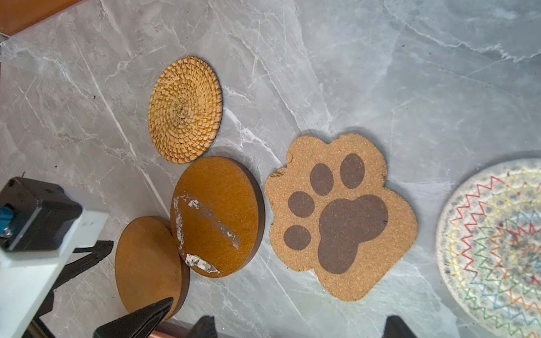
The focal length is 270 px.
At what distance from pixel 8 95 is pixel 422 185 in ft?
2.259

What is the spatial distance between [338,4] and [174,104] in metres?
0.195

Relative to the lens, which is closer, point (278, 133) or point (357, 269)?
point (357, 269)

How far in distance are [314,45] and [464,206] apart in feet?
0.550

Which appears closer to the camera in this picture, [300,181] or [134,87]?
[300,181]

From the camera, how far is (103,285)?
1.216 ft

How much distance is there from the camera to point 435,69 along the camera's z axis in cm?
18.0

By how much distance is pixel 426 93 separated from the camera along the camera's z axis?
7.18 inches

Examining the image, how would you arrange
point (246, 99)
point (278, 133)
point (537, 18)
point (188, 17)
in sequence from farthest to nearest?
point (188, 17)
point (246, 99)
point (278, 133)
point (537, 18)

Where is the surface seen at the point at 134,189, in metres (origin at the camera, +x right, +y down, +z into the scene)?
(-0.161, 0.024, 0.348)

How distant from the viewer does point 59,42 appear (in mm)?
461

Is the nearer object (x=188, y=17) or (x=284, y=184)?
(x=284, y=184)

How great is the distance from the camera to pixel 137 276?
320mm

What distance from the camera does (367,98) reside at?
205 mm

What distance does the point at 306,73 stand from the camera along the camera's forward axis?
235 mm

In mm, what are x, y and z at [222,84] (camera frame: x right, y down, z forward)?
(-46, -81, 286)

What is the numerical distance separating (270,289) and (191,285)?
9.8 cm

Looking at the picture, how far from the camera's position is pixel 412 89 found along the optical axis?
7.38 inches

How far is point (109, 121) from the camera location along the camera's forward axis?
382mm

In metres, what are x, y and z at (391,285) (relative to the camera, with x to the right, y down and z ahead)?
(0.090, 0.081, 0.187)

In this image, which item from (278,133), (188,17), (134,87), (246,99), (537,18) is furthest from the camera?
(134,87)

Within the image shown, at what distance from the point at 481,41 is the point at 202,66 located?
0.247 meters

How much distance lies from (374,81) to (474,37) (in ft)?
0.228
